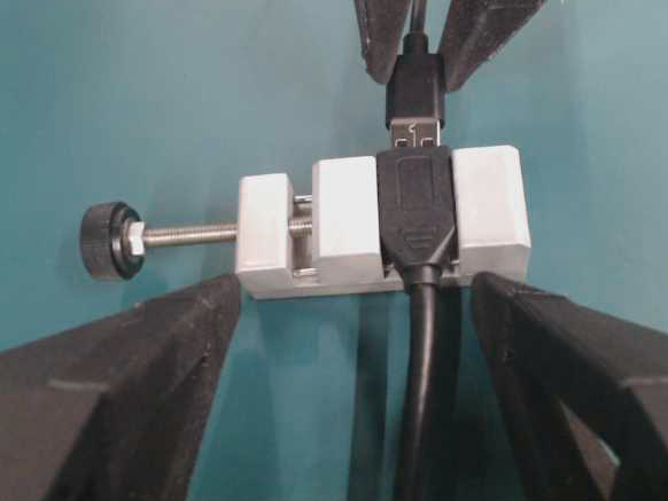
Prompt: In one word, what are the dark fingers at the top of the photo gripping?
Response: Plug

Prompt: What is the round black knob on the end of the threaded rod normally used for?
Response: Turning the screw by hand

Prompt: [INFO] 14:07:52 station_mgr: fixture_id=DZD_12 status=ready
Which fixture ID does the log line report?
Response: DZD_12

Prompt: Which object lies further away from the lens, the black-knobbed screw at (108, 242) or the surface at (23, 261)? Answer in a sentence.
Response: The surface at (23, 261) is more distant.

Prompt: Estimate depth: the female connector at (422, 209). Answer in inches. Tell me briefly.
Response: Roughly 6.2 in.

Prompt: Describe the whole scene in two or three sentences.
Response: A small silver vise with a threaded rod and black knob sits on a teal surface, clamping a black USB socket whose thick cable runs toward the bottom of the photo. Dark fingers at the top hold a black USB plug with a metal end lined up at the socket. Two large, blurry dark fingers reach in from the lower left and lower right.

